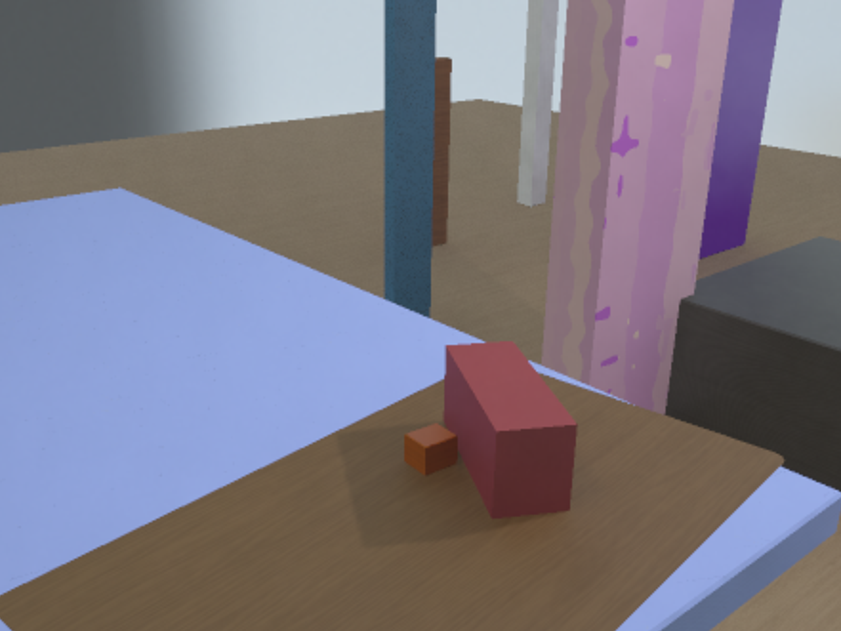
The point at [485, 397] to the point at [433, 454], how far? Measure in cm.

5.1

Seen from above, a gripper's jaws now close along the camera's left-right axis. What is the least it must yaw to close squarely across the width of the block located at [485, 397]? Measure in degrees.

12

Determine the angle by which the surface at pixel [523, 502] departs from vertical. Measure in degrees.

0

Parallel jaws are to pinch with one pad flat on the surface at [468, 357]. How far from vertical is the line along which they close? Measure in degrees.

1

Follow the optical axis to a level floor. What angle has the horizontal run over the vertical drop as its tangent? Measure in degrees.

69

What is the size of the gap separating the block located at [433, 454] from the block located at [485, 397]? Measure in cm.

0.5

